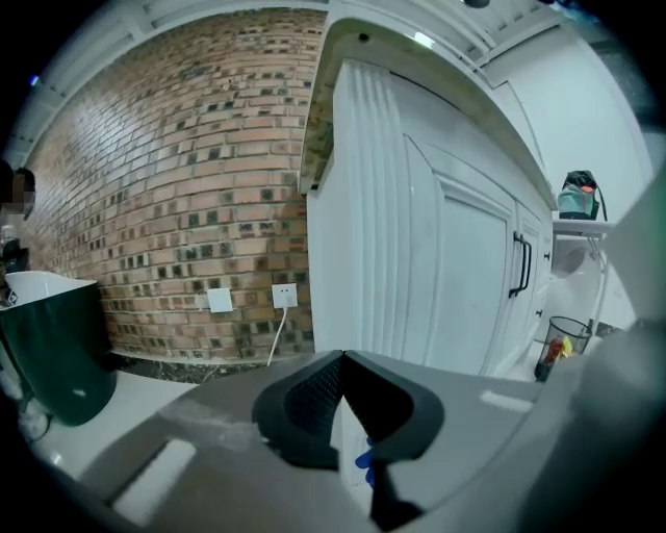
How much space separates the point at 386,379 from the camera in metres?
0.064

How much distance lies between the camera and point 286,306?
0.561 m

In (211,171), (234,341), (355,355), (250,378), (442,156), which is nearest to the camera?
(250,378)

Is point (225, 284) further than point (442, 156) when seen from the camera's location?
Yes

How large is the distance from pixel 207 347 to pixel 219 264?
1.160ft

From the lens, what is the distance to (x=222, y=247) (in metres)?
0.474

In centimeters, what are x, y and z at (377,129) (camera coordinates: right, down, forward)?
(3.2, -11.5, 9.9)

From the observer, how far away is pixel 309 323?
1.963 feet

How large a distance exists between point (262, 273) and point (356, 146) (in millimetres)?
522

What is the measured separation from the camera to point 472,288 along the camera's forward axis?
170mm

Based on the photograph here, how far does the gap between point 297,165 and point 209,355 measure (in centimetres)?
83.7

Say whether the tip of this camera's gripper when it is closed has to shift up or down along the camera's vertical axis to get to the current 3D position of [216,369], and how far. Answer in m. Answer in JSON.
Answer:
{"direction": "down", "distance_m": 0.369}

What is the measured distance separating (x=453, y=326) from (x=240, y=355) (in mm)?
715

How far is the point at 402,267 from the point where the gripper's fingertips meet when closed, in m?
0.073

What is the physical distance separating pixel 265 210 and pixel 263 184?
9.5 centimetres

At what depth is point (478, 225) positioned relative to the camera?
158mm

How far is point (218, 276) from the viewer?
1.585ft

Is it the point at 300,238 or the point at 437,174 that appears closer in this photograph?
the point at 437,174

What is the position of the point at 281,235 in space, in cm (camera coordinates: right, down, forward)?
(-19.7, -12.5, 52.6)

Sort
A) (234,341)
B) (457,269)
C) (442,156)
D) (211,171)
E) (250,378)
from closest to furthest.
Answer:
1. (250,378)
2. (442,156)
3. (457,269)
4. (211,171)
5. (234,341)

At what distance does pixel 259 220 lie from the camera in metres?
0.497

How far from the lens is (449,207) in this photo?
137mm

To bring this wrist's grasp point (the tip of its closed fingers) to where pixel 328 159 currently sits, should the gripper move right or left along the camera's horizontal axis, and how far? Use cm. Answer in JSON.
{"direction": "left", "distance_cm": 2.8}

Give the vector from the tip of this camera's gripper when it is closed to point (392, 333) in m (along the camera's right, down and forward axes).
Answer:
(0.041, 0.002, 0.020)

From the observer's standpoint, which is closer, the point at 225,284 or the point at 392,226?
the point at 392,226

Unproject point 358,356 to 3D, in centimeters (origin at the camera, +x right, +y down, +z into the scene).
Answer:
(1.4, 5.5, 9.4)

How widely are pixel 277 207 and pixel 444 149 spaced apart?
51.2cm
